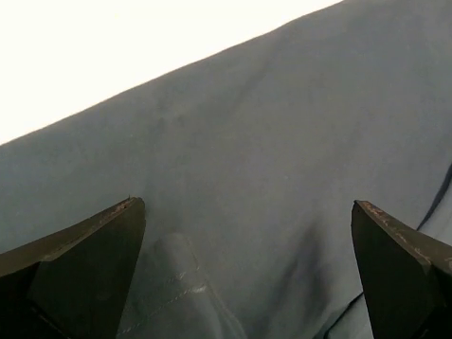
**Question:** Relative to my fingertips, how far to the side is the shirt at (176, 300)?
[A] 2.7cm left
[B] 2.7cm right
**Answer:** A

